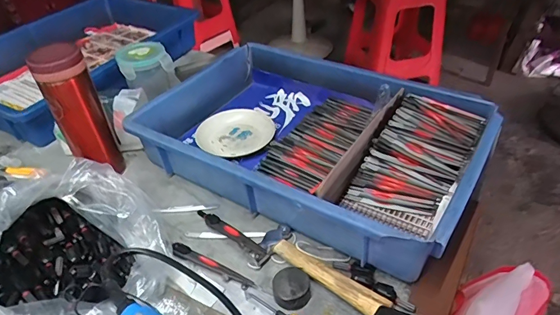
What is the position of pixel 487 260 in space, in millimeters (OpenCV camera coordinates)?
(610, 301, 1191)

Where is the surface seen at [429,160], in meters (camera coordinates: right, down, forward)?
(0.190, 0.004, 0.516)

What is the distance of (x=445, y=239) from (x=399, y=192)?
14.3 cm

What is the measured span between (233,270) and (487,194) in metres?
1.162

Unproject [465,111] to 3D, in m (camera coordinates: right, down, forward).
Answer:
(0.259, -0.065, 0.565)

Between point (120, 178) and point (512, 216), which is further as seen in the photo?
point (512, 216)

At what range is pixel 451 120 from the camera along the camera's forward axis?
0.556 metres

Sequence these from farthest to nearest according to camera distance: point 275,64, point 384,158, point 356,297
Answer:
1. point 275,64
2. point 384,158
3. point 356,297

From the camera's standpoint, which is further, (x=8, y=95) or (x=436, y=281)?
(x=8, y=95)

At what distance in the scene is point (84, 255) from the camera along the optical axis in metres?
0.445

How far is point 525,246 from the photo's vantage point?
1234 mm

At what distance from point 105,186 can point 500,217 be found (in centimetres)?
121.9

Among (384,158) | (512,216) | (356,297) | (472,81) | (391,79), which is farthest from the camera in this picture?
(472,81)

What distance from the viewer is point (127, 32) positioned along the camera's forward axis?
99.6 centimetres

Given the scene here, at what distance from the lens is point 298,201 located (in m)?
0.426

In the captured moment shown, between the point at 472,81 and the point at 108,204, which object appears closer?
the point at 108,204

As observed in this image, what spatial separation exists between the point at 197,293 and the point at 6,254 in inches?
7.37

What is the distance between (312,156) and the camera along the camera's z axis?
563mm

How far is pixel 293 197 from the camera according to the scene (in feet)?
1.407

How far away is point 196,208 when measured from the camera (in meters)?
0.530

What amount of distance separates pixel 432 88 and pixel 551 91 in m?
1.530

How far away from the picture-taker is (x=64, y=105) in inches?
19.87

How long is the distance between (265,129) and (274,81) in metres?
0.152
